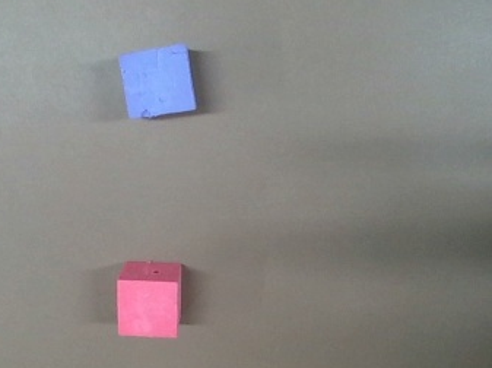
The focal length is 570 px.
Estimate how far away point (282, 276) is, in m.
0.601
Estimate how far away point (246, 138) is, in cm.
57.3
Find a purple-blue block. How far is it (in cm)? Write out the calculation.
Pixel: (158, 75)
Opposite edges: (125, 87), (190, 76)
Apparent size = sqrt((190 - 125)**2 + (87 - 76)**2) = 66 px
True size ~ 5.9 cm
Depth = focal length * true size / apparent size = 570 * 5.9 / 66 = 51.0 cm
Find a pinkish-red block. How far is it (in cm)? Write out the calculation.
Pixel: (148, 284)
Opposite edges: (147, 335), (150, 261)
Apparent size = sqrt((150 - 147)**2 + (335 - 261)**2) = 74 px
True size ~ 7.8 cm
Depth = focal length * true size / apparent size = 570 * 7.8 / 74 = 60.1 cm
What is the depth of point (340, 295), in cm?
60.1
